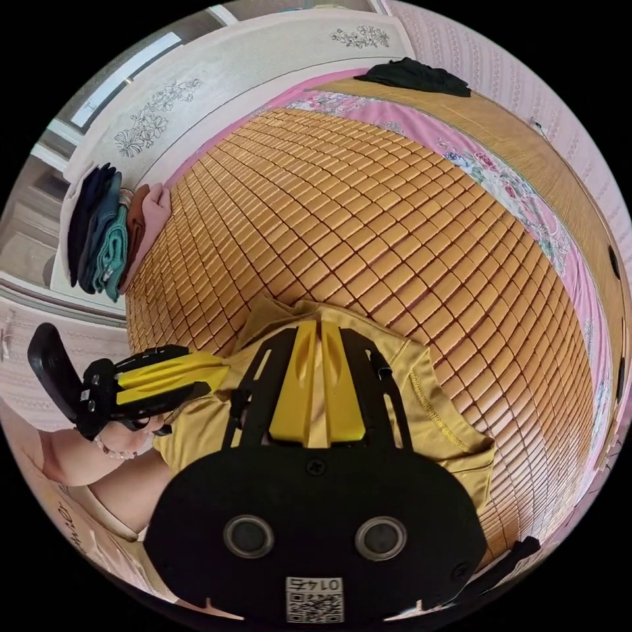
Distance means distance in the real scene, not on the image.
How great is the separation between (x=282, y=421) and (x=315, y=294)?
6.97 inches

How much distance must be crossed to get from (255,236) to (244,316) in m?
0.127

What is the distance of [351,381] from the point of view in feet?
0.252

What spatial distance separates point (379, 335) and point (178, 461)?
18.22 inches

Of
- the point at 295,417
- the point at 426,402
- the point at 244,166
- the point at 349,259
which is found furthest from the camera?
the point at 244,166

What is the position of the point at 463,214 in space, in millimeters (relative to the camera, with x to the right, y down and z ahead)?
(210, -157, 190)

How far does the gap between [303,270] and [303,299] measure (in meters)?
0.038

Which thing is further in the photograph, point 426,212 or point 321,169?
point 321,169

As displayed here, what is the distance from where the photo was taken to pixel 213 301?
0.876 ft

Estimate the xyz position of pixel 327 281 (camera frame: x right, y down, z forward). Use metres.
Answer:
(0.012, -0.051, 0.222)

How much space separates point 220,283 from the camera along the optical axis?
268 mm

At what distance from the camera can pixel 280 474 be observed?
1.64 inches

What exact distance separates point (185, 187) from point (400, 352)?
27.07 inches

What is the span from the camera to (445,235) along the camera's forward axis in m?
0.193

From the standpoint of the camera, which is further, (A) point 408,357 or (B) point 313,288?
(B) point 313,288

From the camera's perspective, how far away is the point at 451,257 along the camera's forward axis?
188 mm

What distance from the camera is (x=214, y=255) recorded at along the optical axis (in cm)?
28.3

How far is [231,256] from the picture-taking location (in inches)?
10.59

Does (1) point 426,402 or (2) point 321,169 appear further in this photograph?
(2) point 321,169

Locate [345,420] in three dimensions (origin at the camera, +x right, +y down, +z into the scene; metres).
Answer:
(0.010, 0.036, 0.062)

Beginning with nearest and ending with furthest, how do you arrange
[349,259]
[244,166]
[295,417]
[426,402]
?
1. [295,417]
2. [426,402]
3. [349,259]
4. [244,166]

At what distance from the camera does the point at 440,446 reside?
15.8cm

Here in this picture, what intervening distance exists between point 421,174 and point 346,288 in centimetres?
24.1
